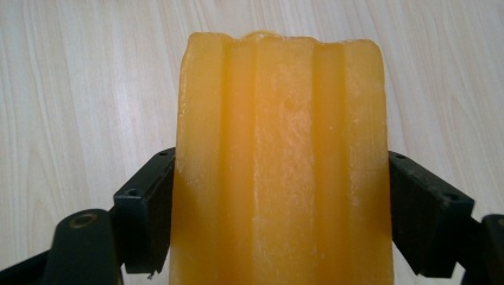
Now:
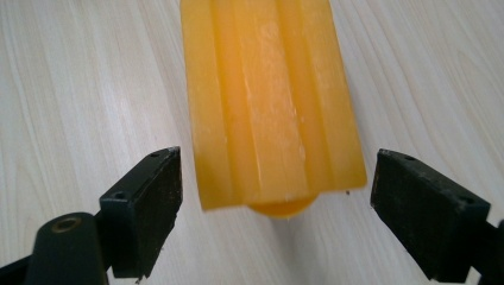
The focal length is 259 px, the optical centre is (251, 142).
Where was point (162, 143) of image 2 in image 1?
[168, 146]
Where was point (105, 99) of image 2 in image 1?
[118, 97]
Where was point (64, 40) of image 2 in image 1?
[83, 33]
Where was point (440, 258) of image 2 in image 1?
on the gripper
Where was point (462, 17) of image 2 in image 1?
[462, 64]
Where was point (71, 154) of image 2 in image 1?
[82, 147]
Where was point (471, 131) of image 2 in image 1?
[449, 173]
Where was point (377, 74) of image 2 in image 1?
hidden
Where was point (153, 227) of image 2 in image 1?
on the gripper
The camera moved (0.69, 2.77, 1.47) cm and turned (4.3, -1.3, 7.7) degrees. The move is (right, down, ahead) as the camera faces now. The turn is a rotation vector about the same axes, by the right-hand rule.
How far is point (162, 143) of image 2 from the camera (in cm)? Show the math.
Match in image 1: (168, 146)
Lens distortion: small
With the camera's turn undone = (168, 146) rotated by (-4.3, 1.3, -7.7) degrees = (177, 176)
Disparity in y = 176 - 143 = 33 px
Pixels from centre = 176 - 142 = 34 px
Depth = (focal length · move down - pixels from centre · move ahead) / disparity = (259 · 2.77 - 34 · 1.47) / 33 = (717.43 - 49.98) / 33 = 667.45 / 33 = 20.2 cm
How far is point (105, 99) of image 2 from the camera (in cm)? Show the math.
Match in image 1: (118, 97)
Lens distortion: small
With the camera's turn undone = (118, 97) rotated by (-4.3, 1.3, -7.7) degrees = (123, 135)
Disparity in y = 135 - 99 = 36 px
Pixels from centre = 135 - 142 = -7 px
Depth = (focal length · move down - pixels from centre · move ahead) / disparity = (259 · 2.77 - (-7) · 1.47) / 36 = (717.43 - (-10.29)) / 36 = 727.72 / 36 = 20.2 cm
